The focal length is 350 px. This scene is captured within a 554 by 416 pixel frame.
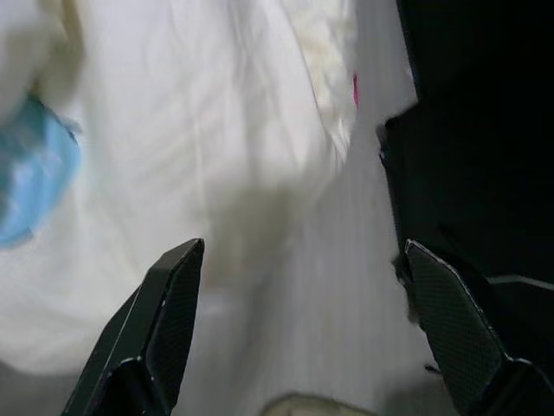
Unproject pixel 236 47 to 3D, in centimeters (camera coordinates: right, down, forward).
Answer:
(-2.7, -9.8, 22.0)

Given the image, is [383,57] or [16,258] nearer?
[16,258]

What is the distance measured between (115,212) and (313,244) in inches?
24.08

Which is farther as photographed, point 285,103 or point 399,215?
point 399,215

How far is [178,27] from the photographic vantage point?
0.192m

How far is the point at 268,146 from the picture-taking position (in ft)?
0.789

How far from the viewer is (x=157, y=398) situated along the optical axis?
0.071 meters

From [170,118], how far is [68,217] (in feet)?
0.268

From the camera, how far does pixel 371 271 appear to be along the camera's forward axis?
82.3 centimetres

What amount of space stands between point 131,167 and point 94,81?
0.163 ft

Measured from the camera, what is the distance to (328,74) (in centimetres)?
29.1

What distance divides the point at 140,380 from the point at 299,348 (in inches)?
27.62

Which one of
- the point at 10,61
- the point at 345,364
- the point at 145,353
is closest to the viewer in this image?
the point at 145,353

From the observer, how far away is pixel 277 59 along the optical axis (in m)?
0.263

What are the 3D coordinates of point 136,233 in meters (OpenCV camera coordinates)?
(-0.084, 0.018, 0.205)

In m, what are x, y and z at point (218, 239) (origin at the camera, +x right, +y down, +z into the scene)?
(-0.039, 0.024, 0.225)

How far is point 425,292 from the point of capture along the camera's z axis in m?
0.099

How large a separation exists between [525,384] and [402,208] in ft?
2.507

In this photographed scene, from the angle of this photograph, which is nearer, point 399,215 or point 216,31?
point 216,31

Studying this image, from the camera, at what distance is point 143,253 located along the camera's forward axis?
0.209 metres

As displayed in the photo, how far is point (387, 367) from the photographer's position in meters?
0.800

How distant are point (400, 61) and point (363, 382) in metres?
0.840

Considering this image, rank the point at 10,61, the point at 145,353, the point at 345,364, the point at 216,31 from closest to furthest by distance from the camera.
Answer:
the point at 145,353 < the point at 10,61 < the point at 216,31 < the point at 345,364
